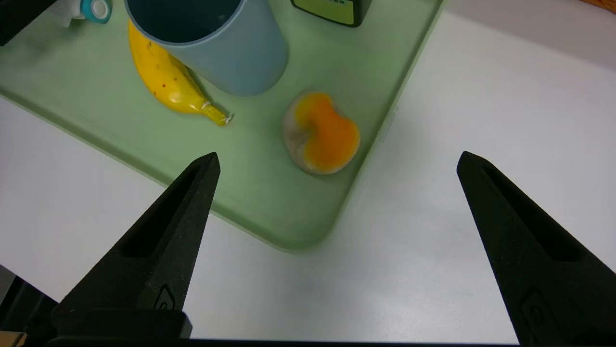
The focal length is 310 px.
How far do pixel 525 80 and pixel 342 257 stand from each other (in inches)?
7.65

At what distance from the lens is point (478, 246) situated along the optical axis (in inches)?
9.11

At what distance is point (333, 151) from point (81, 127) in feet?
0.784

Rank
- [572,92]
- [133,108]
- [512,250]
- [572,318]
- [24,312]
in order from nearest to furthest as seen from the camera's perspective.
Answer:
[572,318], [512,250], [572,92], [133,108], [24,312]

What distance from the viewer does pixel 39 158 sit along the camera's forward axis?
0.290 metres

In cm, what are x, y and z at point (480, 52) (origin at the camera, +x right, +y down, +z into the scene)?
(13.2, -9.6, 24.1)

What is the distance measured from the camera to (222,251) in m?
0.259

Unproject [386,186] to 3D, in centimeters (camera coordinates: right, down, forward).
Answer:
(5.9, 0.8, 24.4)

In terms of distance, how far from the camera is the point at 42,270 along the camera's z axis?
28.2cm

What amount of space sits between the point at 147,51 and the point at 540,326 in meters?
0.277

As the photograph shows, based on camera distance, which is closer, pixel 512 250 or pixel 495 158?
pixel 512 250

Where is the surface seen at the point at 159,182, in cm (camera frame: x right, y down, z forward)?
(-12.9, 0.6, 26.6)

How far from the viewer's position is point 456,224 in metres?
0.235

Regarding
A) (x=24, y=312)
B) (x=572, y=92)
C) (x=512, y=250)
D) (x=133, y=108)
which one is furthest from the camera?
(x=24, y=312)

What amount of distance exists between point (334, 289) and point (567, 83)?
0.768 ft

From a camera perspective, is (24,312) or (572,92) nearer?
(572,92)

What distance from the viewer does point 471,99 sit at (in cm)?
23.9

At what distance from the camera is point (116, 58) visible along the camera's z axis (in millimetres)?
283

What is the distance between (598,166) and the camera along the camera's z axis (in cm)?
22.4

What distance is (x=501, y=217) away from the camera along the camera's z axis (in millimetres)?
88

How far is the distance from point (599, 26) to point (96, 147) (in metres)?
0.415

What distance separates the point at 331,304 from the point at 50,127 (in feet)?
0.991

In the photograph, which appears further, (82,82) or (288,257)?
(82,82)
